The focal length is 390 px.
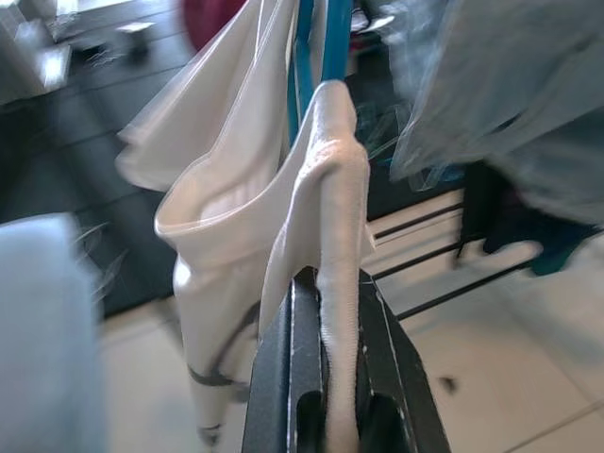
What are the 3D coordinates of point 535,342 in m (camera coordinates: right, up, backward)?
(0.515, -0.268, -0.854)

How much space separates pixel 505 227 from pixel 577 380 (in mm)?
366

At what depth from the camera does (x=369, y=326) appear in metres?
0.07

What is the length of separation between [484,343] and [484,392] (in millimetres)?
104

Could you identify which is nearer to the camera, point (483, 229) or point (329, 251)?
point (329, 251)

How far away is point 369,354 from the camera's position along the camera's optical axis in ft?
0.22

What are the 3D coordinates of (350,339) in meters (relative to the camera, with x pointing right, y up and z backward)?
(0.008, -0.021, -0.070)

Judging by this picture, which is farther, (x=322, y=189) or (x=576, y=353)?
(x=576, y=353)

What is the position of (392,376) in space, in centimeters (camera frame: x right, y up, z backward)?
(1.5, -2.6, -6.4)

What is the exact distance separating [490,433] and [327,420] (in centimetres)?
87.7

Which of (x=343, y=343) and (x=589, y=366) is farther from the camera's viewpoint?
(x=589, y=366)

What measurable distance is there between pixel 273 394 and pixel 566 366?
3.245 feet

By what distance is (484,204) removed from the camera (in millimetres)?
790

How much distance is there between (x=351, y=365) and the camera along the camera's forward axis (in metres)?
0.07

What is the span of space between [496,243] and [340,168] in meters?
0.82

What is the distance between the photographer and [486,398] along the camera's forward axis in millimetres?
792

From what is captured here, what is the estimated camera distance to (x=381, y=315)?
7.6 cm

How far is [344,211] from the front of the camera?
0.259 feet

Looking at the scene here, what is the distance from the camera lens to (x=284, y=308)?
0.252 feet

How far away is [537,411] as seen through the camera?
30.61 inches
